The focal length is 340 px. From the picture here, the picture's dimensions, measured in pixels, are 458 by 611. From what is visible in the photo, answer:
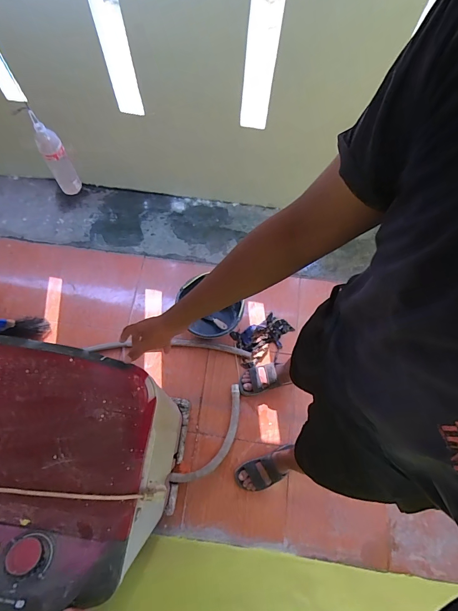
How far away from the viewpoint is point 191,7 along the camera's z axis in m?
0.980

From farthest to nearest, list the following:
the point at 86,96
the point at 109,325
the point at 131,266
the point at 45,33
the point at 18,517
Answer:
the point at 131,266 > the point at 109,325 > the point at 86,96 > the point at 45,33 > the point at 18,517

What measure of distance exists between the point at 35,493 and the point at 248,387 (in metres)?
0.968

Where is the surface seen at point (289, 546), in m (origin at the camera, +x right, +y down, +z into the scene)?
(0.224, 0.898, 1.226)

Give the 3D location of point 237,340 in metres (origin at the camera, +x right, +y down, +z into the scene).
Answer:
(0.036, 0.159, 1.502)

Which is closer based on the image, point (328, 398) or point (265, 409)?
point (328, 398)

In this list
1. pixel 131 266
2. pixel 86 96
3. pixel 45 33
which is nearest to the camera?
pixel 45 33

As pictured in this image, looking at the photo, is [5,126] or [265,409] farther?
[5,126]

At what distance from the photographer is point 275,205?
1.772 meters

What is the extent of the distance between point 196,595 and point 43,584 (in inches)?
20.38

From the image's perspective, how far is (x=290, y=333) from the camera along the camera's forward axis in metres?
1.526

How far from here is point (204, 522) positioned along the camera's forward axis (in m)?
1.223

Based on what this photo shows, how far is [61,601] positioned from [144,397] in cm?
32.2

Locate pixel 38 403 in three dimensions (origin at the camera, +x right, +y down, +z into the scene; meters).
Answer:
(-0.361, 0.187, 0.619)

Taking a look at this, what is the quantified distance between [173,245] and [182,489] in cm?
109.7

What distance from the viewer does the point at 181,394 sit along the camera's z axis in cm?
143.2

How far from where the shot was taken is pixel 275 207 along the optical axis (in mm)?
1780

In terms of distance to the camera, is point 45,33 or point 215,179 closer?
point 45,33

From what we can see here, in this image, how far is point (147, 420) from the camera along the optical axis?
2.080 feet

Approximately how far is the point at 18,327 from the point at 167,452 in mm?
825

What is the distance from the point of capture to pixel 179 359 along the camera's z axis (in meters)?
1.472

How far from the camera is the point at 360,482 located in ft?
1.927

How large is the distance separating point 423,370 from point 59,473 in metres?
0.599
